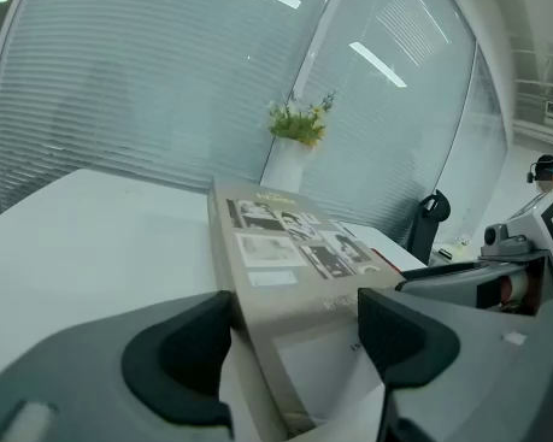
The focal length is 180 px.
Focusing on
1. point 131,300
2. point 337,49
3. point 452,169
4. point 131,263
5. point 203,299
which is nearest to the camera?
point 203,299

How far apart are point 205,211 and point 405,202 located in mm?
1027

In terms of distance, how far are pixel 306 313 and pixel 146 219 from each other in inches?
14.34

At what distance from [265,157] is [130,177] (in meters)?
0.422

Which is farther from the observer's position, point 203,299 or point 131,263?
point 131,263

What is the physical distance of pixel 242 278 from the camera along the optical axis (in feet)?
0.313

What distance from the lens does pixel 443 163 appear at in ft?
2.832

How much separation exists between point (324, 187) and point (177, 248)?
556 mm

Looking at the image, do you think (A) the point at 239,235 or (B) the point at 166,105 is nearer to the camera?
(A) the point at 239,235

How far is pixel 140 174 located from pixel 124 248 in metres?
0.329

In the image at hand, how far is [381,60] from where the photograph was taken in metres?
0.480

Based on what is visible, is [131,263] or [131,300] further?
[131,263]

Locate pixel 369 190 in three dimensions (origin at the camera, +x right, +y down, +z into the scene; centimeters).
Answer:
(42.5, -13.5, 76.5)

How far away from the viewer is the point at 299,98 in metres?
0.477

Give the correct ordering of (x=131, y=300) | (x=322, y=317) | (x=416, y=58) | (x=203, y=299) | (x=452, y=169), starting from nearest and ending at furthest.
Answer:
(x=203, y=299), (x=322, y=317), (x=131, y=300), (x=416, y=58), (x=452, y=169)

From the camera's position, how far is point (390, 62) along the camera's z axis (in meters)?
0.487

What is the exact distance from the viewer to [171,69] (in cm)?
36.1

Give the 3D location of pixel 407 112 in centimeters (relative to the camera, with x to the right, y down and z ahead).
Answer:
(59.3, -48.8, 62.1)

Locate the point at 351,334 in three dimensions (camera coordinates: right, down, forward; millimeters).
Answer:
(36, 58, 80)

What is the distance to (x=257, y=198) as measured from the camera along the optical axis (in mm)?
160

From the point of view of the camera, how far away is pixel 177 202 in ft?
1.413

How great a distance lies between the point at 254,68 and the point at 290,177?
1.129ft

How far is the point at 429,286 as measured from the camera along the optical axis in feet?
0.327
